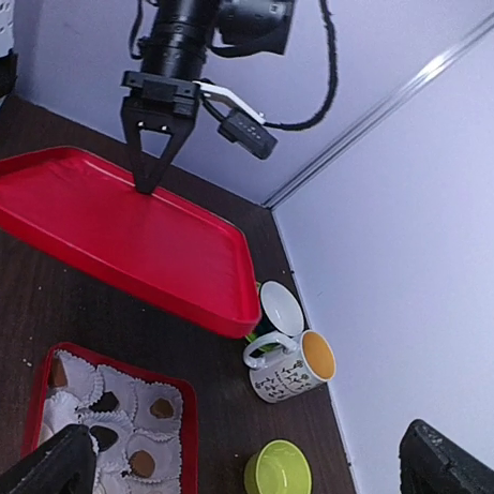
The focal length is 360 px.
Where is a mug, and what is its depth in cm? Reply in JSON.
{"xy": [302, 363], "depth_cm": 50.4}
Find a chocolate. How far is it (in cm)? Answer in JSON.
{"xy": [143, 465], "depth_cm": 35.5}
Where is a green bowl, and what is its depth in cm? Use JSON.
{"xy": [275, 472], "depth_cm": 48.0}
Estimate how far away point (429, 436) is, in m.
0.08
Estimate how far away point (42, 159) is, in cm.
25.4
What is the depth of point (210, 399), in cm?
50.0
